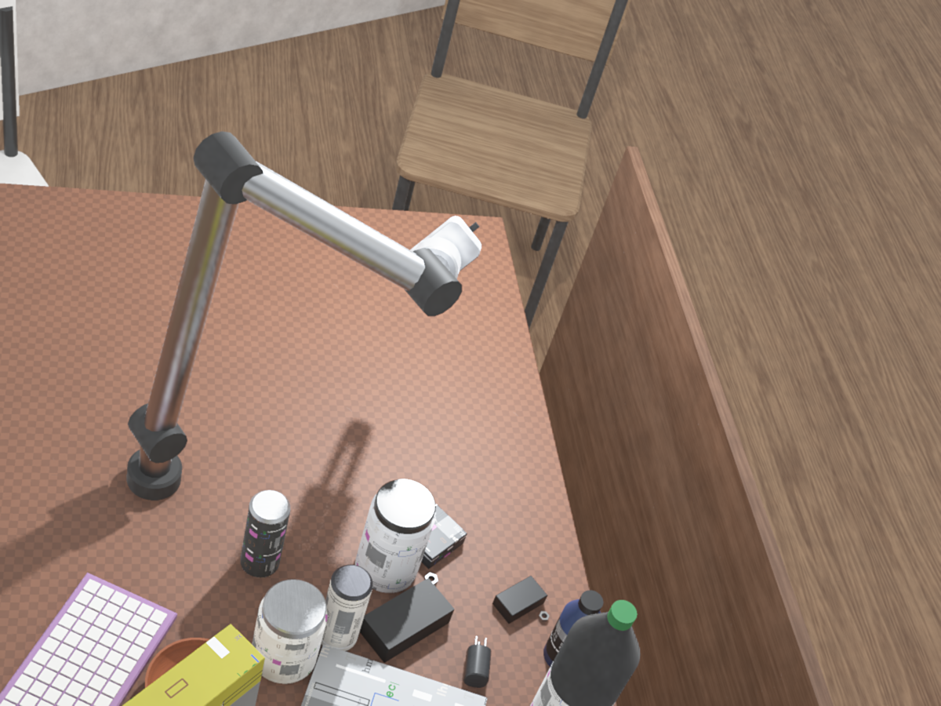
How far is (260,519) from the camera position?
1.679 metres

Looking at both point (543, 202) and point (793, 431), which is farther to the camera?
point (793, 431)

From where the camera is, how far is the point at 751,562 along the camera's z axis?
1.808 m

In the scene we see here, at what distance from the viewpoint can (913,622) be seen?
3.055 m

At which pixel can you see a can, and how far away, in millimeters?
(346, 605), 1639 millimeters

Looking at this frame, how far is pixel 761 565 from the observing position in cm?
177.9

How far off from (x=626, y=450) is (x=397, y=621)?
2.206ft

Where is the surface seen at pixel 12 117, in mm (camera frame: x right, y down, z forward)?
(-937, -482, 2699)

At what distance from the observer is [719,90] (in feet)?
14.427

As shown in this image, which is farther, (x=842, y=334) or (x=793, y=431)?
(x=842, y=334)

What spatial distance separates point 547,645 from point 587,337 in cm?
82.7

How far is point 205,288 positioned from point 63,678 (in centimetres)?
50.5

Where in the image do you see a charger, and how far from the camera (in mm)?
[477,665], 1717 mm

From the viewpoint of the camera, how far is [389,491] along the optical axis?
5.663 feet

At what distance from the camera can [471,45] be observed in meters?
4.254

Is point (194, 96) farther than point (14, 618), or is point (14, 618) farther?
point (194, 96)

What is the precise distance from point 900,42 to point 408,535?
12.634ft

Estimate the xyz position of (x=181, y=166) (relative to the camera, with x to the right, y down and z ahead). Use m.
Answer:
(-0.779, -0.502, 3.560)

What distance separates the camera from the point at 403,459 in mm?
1965
